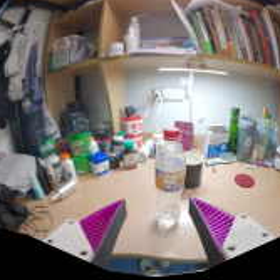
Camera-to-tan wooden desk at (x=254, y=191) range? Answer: Close to 38.3 centimeters.
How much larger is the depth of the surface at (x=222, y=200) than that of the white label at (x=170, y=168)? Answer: 12.4 centimeters more distance.
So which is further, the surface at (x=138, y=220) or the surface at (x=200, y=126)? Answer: It would be the surface at (x=200, y=126).
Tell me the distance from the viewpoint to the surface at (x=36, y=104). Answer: The depth is 52.7 centimeters.
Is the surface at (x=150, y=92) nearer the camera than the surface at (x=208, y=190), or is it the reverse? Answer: I'd say the surface at (x=208, y=190).
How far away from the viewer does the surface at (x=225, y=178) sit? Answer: The camera is 49.8 centimeters from the surface at (x=225, y=178).
